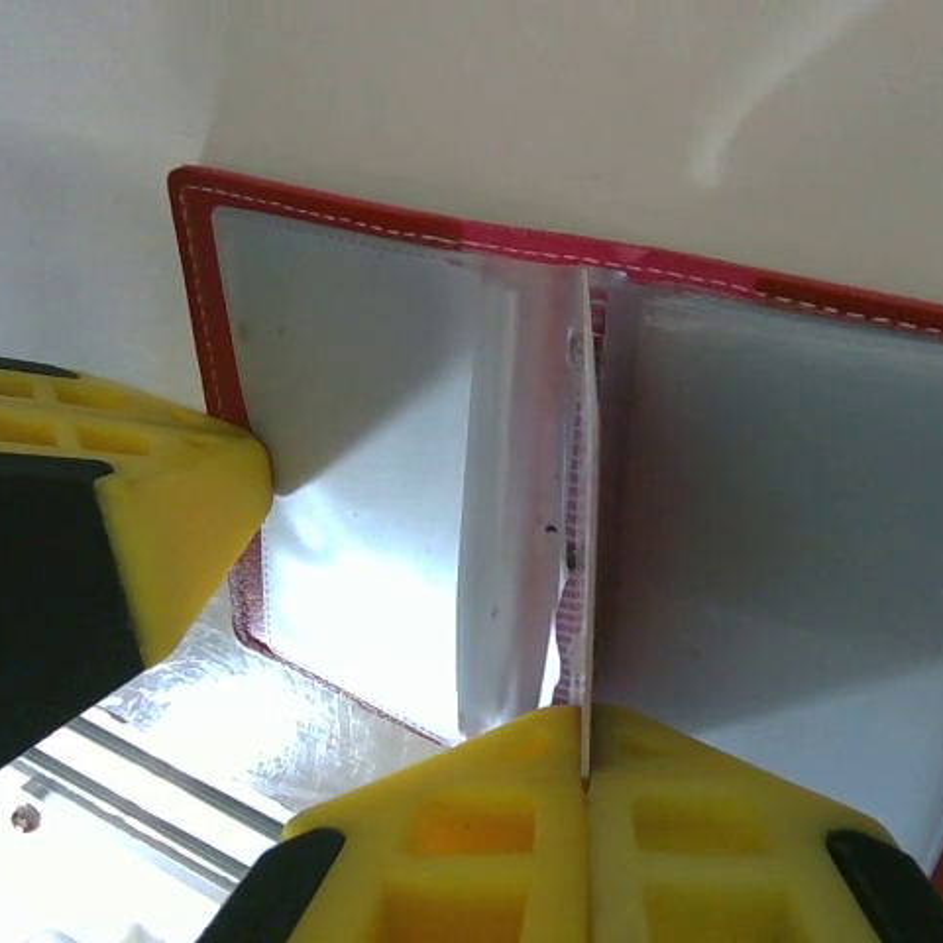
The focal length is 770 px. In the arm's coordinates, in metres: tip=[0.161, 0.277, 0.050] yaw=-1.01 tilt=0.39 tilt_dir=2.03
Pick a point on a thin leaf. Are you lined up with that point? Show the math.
Thin leaf: pixel (584, 452)
Where the gripper would land: (666, 604)
Gap right in the image: about -0.013 m
Gap up in the image: about 0.025 m
Image right, in the arm's axes = (cos(yaw), sin(yaw)) = (cos(-1.01), sin(-1.01)) = (0.532, -0.847)
Image up, in the arm's axes = (-sin(yaw), cos(yaw)) = (0.847, 0.532)
Move = gap right * image right + gap up * image up = -0.013 * (0.532, -0.847) + 0.025 * (0.847, 0.532) = (0.014, 0.024) m
Target = tip + move = (0.161, 0.277) + (0.014, 0.024) = (0.175, 0.301) m
Length of the move = sqrt(0.014^2 + 0.024^2) = 0.028 m
Lined up (within 0.02 m)? 0.028 >= 0.02, so no
